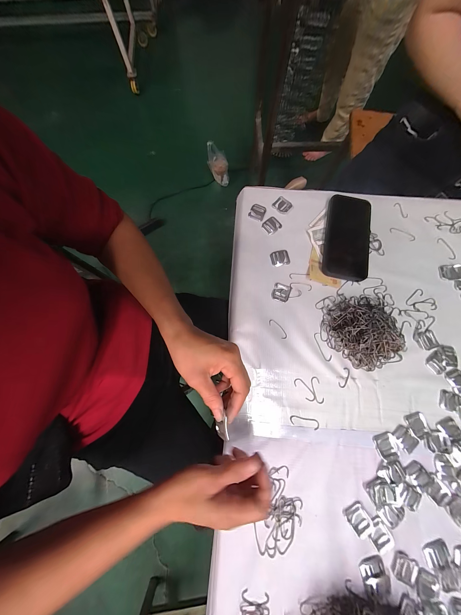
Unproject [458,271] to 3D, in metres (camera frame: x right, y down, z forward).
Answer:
(0.434, -0.068, 0.389)

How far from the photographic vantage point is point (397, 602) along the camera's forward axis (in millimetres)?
279

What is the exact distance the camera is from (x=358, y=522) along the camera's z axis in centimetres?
29.9

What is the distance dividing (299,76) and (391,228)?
1.26 m

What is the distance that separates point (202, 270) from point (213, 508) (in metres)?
1.10

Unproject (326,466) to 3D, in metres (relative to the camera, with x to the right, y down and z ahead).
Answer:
(0.149, 0.247, 0.317)

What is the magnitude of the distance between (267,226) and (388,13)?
4.726 feet

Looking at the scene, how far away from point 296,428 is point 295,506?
10.6 cm

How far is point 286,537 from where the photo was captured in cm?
29.8

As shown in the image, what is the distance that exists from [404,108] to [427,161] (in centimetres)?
15.0

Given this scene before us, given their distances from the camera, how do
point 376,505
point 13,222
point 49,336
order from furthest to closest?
point 376,505 → point 49,336 → point 13,222

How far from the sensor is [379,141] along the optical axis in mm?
549

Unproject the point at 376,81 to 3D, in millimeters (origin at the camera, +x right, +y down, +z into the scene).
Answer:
(803, -1246, 1124)

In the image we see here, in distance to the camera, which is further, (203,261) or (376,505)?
(203,261)

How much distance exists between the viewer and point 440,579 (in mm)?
287

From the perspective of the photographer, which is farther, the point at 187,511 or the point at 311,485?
the point at 311,485

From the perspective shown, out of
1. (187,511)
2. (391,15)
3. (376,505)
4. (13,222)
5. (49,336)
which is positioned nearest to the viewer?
(13,222)

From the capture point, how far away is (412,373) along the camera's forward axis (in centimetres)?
35.0

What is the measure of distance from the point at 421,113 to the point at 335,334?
564 millimetres

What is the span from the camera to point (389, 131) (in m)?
0.53

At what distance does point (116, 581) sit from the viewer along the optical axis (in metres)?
0.99

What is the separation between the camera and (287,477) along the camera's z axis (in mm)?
311

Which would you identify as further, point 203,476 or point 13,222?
point 203,476
